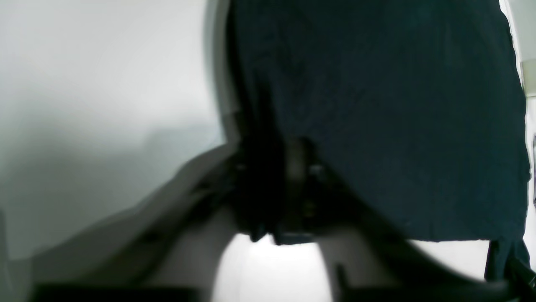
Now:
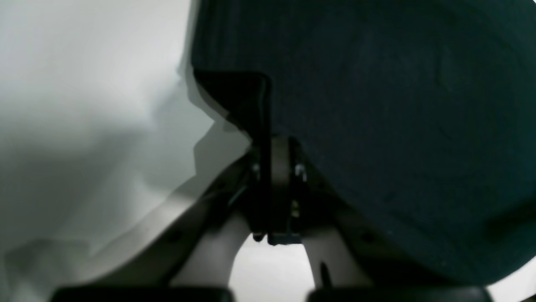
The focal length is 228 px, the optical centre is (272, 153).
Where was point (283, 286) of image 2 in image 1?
out of view
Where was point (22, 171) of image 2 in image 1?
out of view
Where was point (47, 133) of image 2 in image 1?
out of view
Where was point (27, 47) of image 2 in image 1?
out of view
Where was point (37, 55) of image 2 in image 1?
out of view
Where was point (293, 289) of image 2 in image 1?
out of view
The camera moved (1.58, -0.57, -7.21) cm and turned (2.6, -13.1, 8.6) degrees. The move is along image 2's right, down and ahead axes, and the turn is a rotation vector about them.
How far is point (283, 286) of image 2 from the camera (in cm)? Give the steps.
In image 1: out of view, so can't triangulate
Depth by eye ≈ 16.4 cm
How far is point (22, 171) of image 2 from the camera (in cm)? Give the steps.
In image 1: out of view, so can't triangulate
Depth by eye ≈ 12.9 cm
